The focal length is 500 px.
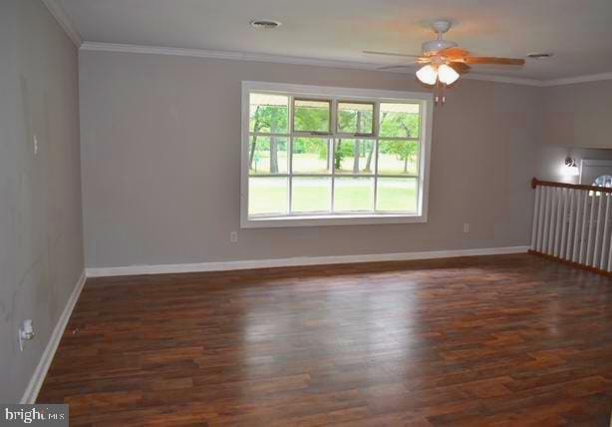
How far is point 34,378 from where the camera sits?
2826mm

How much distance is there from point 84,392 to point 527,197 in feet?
20.4

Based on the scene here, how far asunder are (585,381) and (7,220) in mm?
3485

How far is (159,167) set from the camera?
5383 millimetres

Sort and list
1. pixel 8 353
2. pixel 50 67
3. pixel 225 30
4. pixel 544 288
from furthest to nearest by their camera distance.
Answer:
pixel 544 288 → pixel 225 30 → pixel 50 67 → pixel 8 353

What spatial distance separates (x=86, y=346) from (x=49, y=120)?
1.61 m

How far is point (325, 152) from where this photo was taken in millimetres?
6098

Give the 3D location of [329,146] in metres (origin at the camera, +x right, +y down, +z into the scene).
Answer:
(0.29, -0.82, 6.09)

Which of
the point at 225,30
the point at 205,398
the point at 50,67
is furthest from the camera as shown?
the point at 225,30

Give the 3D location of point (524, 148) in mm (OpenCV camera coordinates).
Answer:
(3054, -911, 6930)

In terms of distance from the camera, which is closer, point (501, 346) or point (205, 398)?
point (205, 398)

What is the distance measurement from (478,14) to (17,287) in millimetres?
3429

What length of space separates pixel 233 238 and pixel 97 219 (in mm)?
1472

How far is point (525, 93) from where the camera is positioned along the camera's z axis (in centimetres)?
682

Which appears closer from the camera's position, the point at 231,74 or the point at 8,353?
the point at 8,353

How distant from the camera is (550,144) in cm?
691

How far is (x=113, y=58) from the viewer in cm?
507

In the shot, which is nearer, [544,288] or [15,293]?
[15,293]

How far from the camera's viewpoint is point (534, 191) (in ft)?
23.2

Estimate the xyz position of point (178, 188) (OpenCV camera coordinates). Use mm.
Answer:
(-1401, -280, 5473)

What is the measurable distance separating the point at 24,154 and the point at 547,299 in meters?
4.67

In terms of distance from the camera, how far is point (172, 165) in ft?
17.8

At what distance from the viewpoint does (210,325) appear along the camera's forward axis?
13.1 feet
